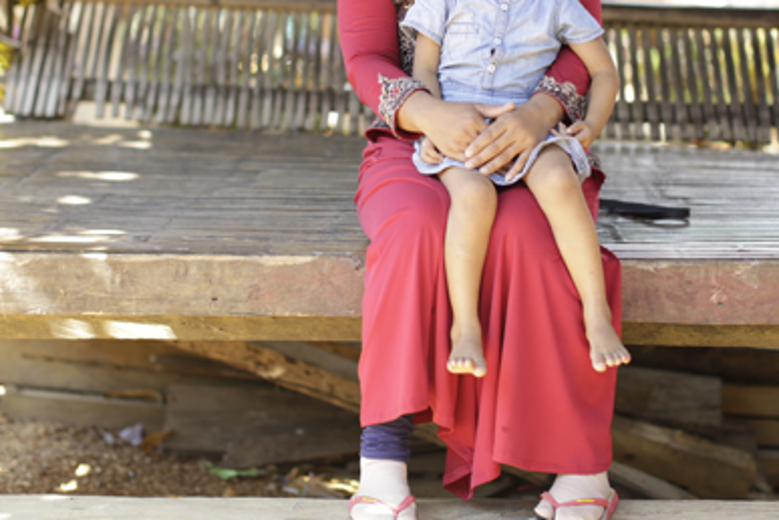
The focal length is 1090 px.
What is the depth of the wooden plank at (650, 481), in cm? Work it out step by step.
Edge pixels: (611, 464), (693, 499)
Real span ≈ 25.9 cm
Apparent span = sqrt((693 - 611)^2 + (499 - 464)^2) = 89 px
Depth = focal length * real span / apparent span = 1090 * 25.9 / 89 = 317.2 cm
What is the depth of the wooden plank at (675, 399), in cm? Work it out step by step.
Edge pixels: (615, 390), (721, 405)
Real span ≈ 35.2 cm
Apparent span = sqrt((721 - 615)^2 + (405 - 390)^2) = 107 px
Depth = focal length * real span / apparent span = 1090 * 35.2 / 107 = 358.6 cm
